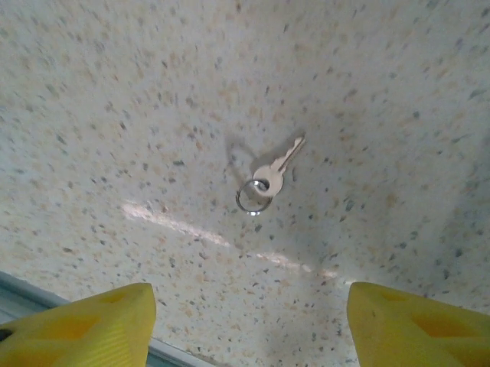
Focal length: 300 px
In this image, the depth of the key at (271,173) is roughly 13.3 centimetres.
The sideways and vertical offset from the gripper's axis to the key at (271,173) is 1.0 centimetres right and 1.8 centimetres up.
